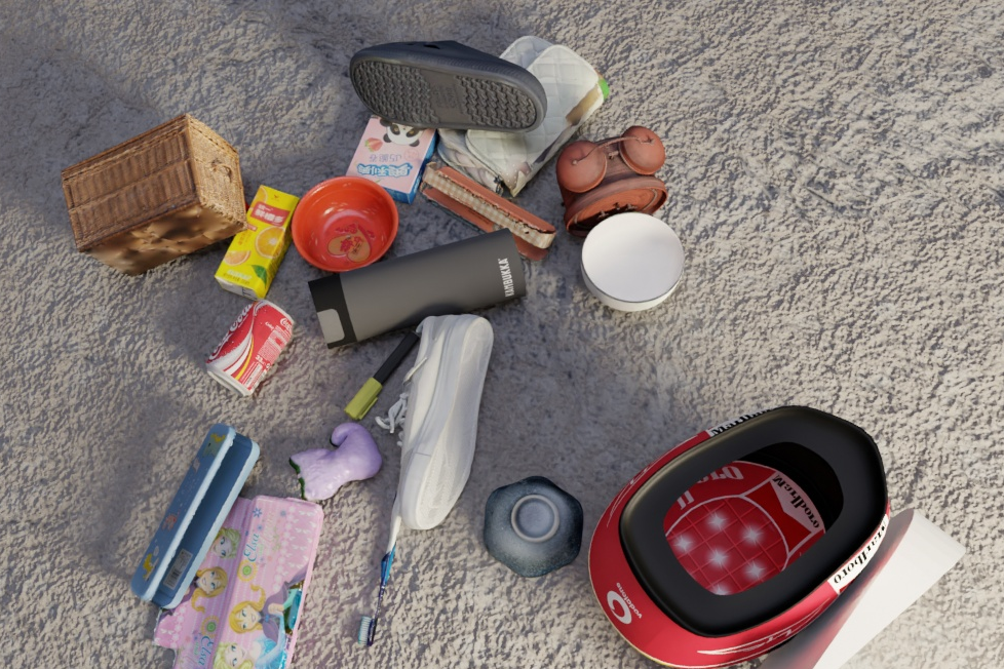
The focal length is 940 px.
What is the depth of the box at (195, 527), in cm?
103.1
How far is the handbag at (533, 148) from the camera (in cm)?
115.8
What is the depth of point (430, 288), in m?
1.048
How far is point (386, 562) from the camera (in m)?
1.014
